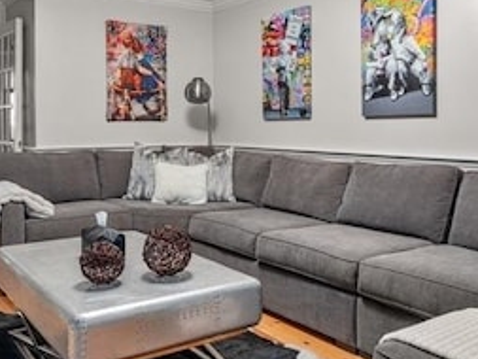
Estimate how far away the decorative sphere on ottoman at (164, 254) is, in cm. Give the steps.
Endpoints: (167, 225), (167, 277)
Real size ≈ 20.6 cm
Size in pixels = 277 - 225 = 52 px
Focal length ≈ 580 px
Depth = focal length · real size / size in pixels = 580 · 20.6 / 52 = 229.8 cm
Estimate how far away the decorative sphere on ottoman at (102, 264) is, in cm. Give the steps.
Endpoints: (78, 263), (125, 263)
Real size ≈ 17.4 cm
Size in pixels = 125 - 78 = 47 px
Depth = focal length · real size / size in pixels = 580 · 17.4 / 47 = 214.7 cm
